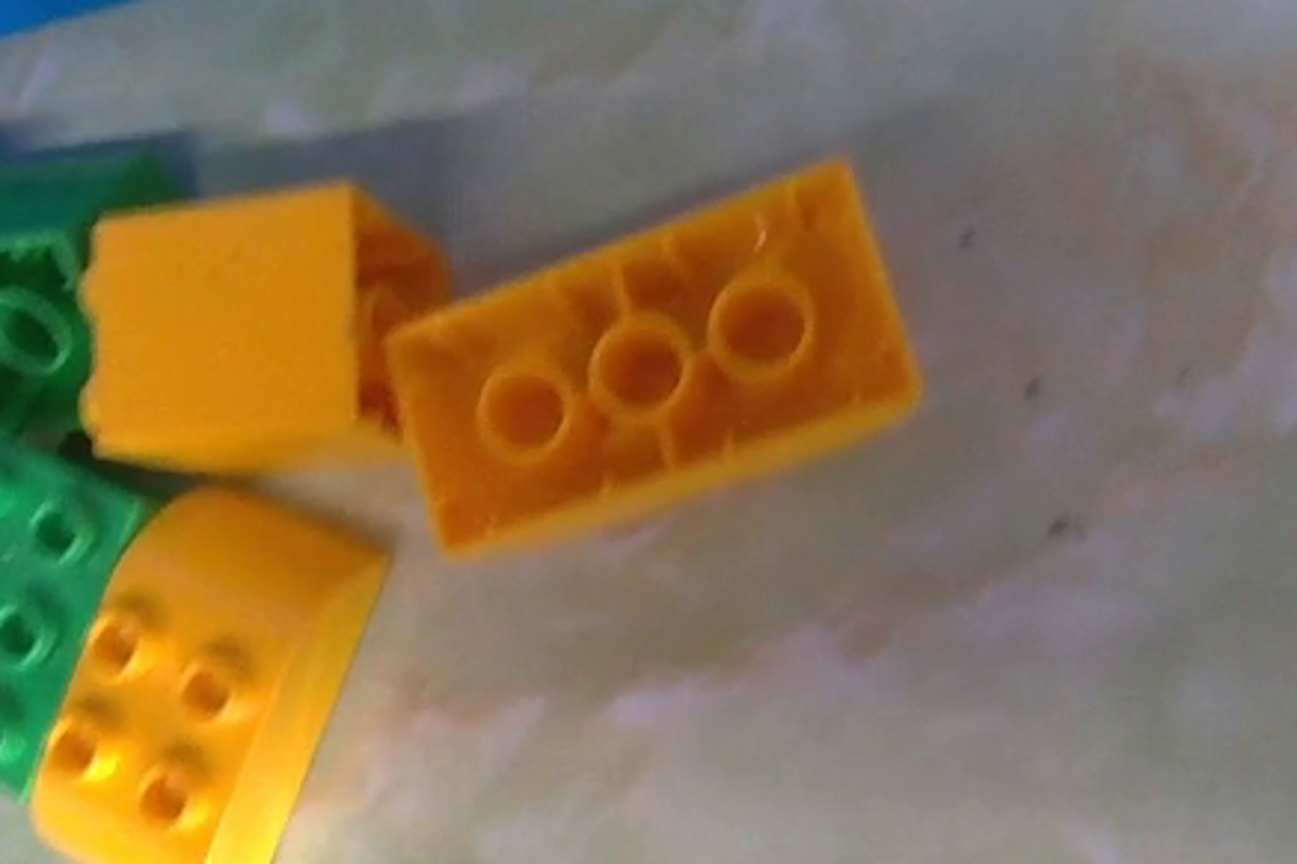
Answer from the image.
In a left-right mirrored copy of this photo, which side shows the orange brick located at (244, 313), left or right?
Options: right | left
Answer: right
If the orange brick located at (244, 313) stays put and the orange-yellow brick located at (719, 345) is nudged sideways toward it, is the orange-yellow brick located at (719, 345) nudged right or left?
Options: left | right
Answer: left
